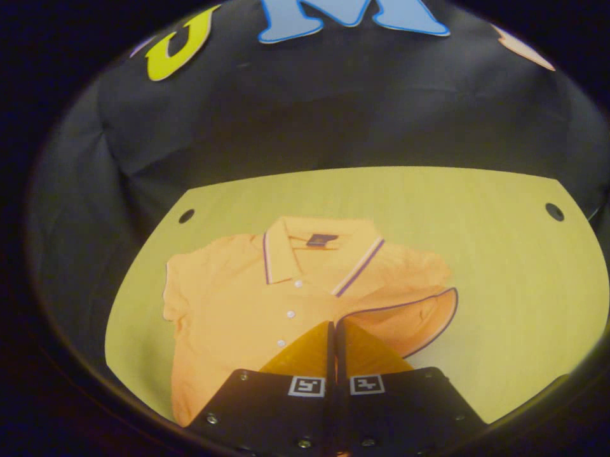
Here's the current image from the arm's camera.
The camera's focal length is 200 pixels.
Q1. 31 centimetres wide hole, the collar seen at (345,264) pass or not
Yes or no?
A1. yes

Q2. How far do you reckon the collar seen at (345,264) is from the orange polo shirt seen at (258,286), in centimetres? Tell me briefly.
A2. Just about 12.0 centimetres.

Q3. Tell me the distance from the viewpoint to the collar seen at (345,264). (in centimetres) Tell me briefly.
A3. Depth: 25.7 centimetres.

